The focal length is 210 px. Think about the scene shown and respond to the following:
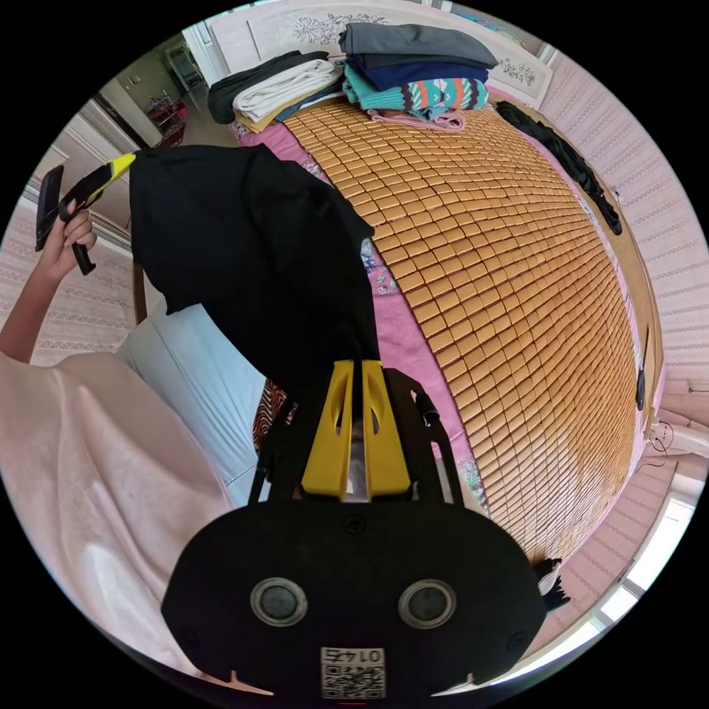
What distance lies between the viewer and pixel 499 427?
0.323 m

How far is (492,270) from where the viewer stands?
319 mm

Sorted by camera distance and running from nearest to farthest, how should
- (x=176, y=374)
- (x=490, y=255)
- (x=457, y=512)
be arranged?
(x=457, y=512) → (x=176, y=374) → (x=490, y=255)

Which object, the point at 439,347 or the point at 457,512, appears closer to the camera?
the point at 457,512

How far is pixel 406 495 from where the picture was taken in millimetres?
56

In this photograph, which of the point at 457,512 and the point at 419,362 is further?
the point at 419,362

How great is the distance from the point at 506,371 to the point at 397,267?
0.903 ft

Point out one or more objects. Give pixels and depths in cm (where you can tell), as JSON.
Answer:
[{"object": "bamboo mat", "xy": [502, 280], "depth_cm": 32.1}, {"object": "dark garment", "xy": [570, 158]}, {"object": "black short-sleeve shirt", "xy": [250, 235]}]

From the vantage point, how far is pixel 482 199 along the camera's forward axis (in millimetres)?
323

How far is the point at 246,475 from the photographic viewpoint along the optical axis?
0.794 ft

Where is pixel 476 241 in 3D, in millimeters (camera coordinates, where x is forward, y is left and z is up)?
(320, -241, 232)

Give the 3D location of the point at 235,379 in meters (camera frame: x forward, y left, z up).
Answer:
(0.281, 0.176, -0.028)

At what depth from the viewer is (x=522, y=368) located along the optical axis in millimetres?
323

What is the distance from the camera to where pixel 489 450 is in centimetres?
32.1

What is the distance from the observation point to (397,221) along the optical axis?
0.319 metres

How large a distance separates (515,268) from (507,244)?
0.184ft

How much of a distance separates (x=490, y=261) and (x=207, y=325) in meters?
0.498

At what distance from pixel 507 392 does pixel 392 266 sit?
31.5 centimetres
